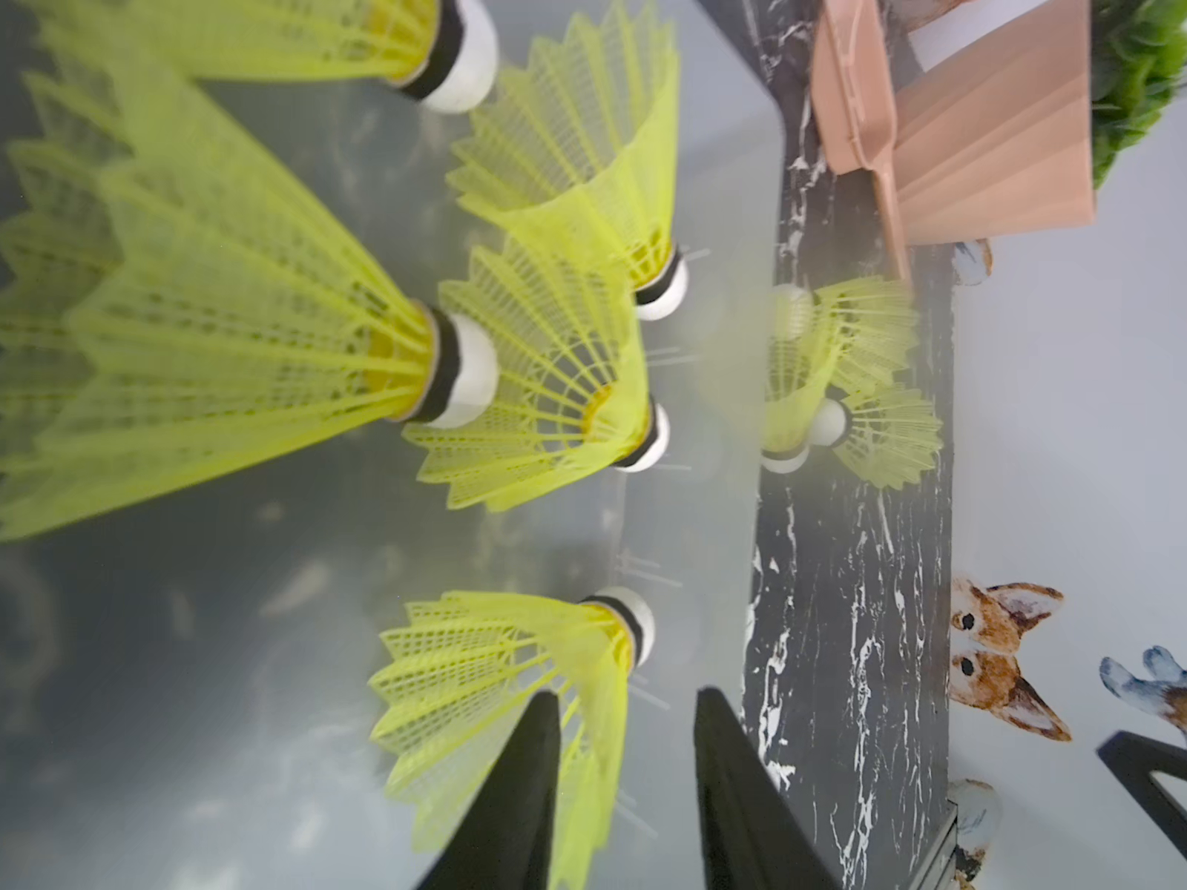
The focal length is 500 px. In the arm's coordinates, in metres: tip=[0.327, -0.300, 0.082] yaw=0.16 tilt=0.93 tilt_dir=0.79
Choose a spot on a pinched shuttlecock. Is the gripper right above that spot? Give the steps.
Pinched shuttlecock: pixel (481, 650)
Going straight down, the gripper lands at: (472, 637)
Offset right in the image ≈ 0.003 m
Offset up in the image ≈ -0.005 m
Image right, in the arm's axes = (cos(yaw), sin(yaw)) = (cos(0.16), sin(0.16)) = (0.987, 0.159)
Image up, in the arm's axes = (-sin(yaw), cos(yaw)) = (-0.159, 0.987)
Move = offset right × image right + offset up × image up = 0.003 × (0.987, 0.159) + (-0.005) × (-0.159, 0.987) = (0.004, -0.004) m
Goal = tip + move = (0.327, -0.300) + (0.004, -0.004) = (0.331, -0.304) m
Length of the move = √(0.004² + (-0.004)²) = 0.006 m
Lined up (within 0.02 m)? 0.006 < 0.02, so yes
